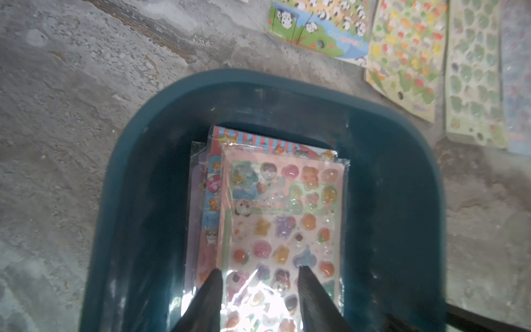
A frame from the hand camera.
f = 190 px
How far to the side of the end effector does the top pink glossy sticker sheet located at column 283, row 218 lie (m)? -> 0.014 metres to the right.
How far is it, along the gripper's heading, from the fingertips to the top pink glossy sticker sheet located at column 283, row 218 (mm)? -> 31 millimetres.
